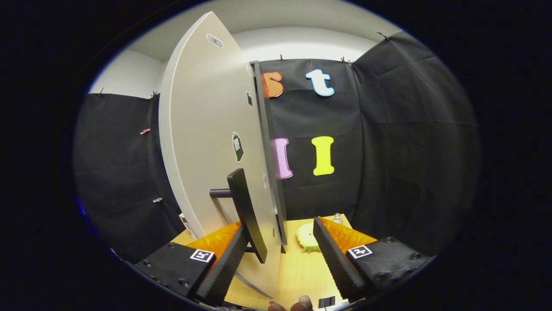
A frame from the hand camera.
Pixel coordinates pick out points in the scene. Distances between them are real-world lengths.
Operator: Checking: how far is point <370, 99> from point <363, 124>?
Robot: Approximately 0.221 metres.
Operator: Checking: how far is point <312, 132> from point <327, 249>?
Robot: Approximately 0.859 metres.
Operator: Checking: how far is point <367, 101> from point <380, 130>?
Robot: Approximately 0.245 metres.
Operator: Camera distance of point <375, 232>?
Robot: Looks like 0.751 metres.
